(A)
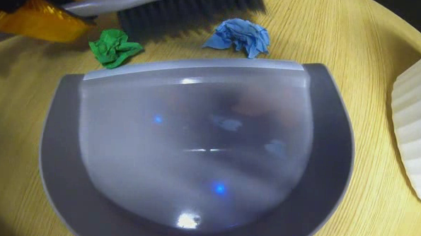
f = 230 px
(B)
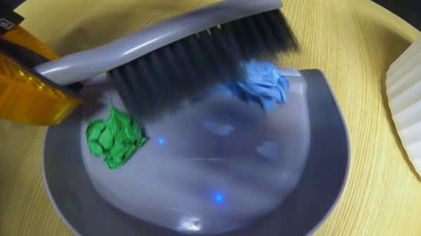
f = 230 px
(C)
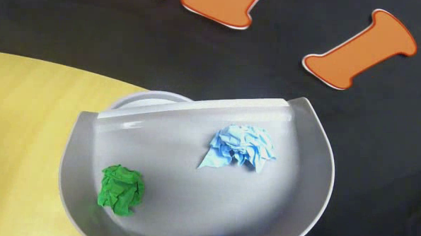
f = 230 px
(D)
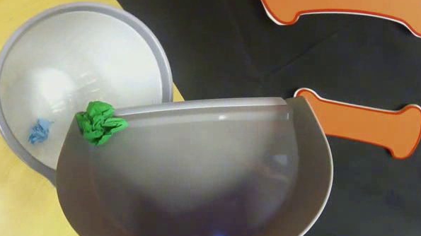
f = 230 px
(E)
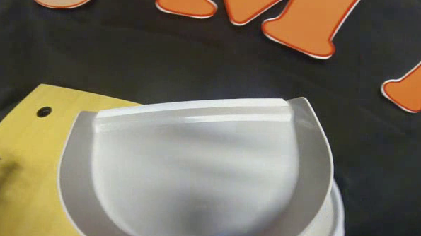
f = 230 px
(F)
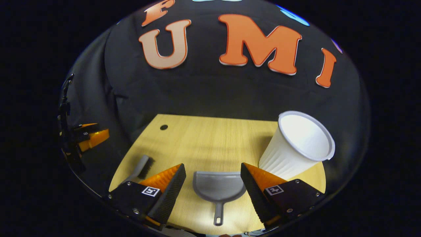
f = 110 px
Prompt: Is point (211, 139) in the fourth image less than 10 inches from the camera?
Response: yes

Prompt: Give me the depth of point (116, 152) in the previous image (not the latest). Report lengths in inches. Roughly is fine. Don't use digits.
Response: six inches

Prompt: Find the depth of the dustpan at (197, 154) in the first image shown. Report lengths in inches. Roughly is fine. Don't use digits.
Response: six inches

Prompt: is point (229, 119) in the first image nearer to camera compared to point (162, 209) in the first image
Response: no

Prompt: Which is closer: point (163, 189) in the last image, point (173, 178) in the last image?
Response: point (163, 189) in the last image

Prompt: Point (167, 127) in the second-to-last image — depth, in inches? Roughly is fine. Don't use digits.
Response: seven inches

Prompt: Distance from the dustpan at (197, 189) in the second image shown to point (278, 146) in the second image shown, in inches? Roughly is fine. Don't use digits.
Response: three inches

